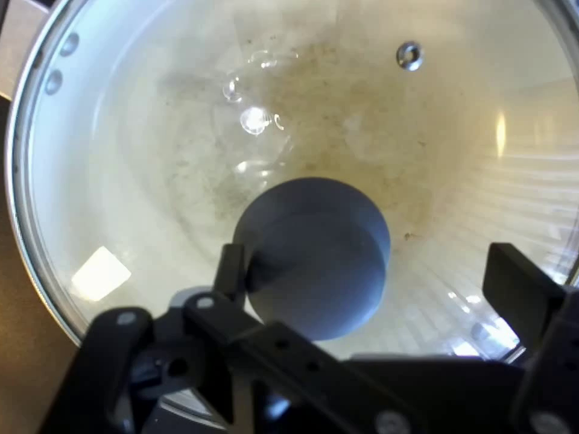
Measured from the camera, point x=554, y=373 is 8.2 cm away.
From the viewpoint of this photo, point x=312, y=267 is 15.5 cm away.
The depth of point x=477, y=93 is 23.3 cm.
